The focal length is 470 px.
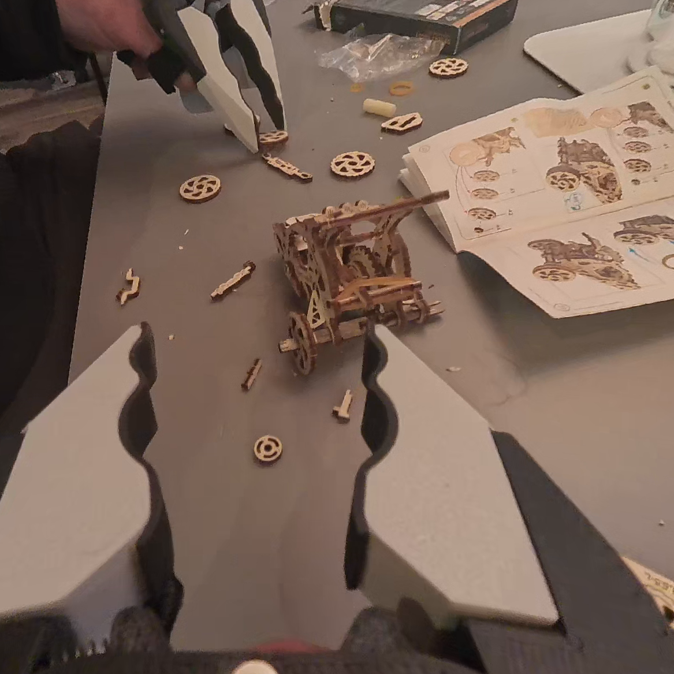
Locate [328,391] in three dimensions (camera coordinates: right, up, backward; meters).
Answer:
(-0.008, -0.028, -0.232)

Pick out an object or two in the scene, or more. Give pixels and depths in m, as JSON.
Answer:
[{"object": "open instruction booklet", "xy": [606, 199], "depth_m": 0.315}, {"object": "small gear", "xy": [267, 449], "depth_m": 0.211}, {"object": "part-built wooden model", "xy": [351, 277], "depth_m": 0.227}]

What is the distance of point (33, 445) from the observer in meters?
0.076

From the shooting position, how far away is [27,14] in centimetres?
33.1

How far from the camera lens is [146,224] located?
1.081 ft

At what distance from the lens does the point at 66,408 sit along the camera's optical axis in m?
0.086

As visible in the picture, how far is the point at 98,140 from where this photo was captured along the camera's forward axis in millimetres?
424

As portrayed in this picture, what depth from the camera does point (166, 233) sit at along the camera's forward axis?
32.1 cm

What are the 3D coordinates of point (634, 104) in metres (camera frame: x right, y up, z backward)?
(0.178, 0.144, -0.342)

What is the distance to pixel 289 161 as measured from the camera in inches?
14.78

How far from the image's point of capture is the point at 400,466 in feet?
0.275

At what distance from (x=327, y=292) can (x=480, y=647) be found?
0.179 meters

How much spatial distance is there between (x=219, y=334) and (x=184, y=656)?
0.720 ft
